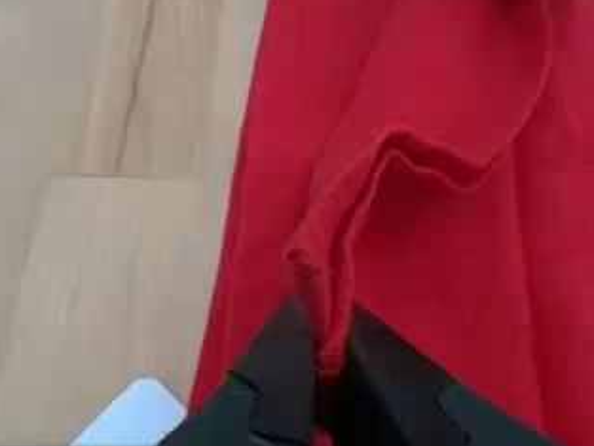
closer: point (473, 241) or point (308, 319): point (308, 319)
nearer of point (228, 388) and point (511, 137): point (228, 388)
point (304, 42) rearward offset from point (183, 274): 43 mm
depth reading for point (587, 99): 199 mm
distance point (228, 388) to point (587, 99): 173 mm
